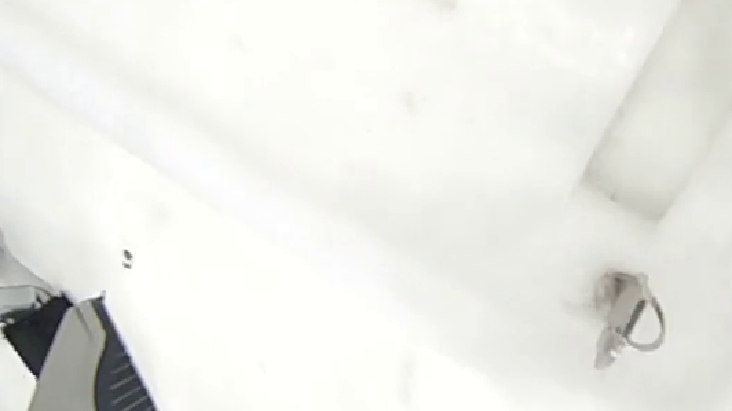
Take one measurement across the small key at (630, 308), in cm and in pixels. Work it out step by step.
True size: about 2.0 cm
Edges: (630, 272), (630, 349)
Size in pixels = 349 - 272 = 77 px
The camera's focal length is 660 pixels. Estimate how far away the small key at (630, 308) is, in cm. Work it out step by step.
Distance = focal length * true size / size in pixels = 660 * 2.0 / 77 = 17.1 cm
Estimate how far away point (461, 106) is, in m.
0.174
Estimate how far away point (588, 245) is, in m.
0.172
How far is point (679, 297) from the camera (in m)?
0.165
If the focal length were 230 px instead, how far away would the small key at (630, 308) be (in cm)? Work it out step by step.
Distance = focal length * true size / size in pixels = 230 * 2.0 / 77 = 6.0 cm
